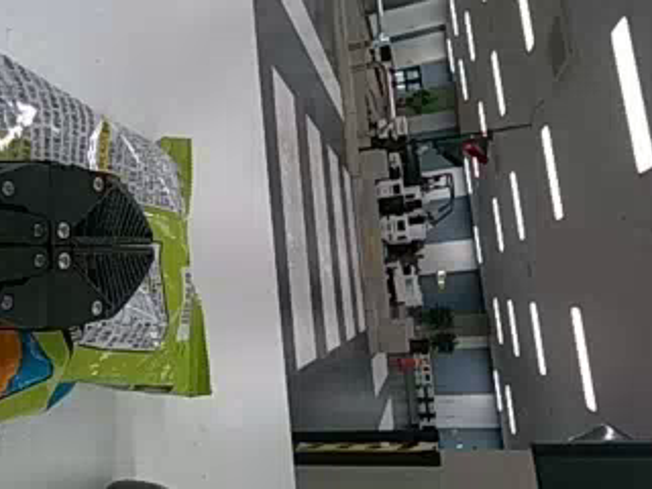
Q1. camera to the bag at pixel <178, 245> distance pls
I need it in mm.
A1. I'd estimate 227 millimeters.

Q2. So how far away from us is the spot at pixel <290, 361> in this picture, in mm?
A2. Looks like 2945 millimeters.

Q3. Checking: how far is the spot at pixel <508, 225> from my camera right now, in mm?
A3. Around 9283 millimeters.

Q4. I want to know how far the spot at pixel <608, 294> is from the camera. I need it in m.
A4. About 4.796 meters from the camera.

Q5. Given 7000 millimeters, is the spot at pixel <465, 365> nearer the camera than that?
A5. No.

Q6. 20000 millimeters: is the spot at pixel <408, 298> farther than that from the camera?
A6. No.

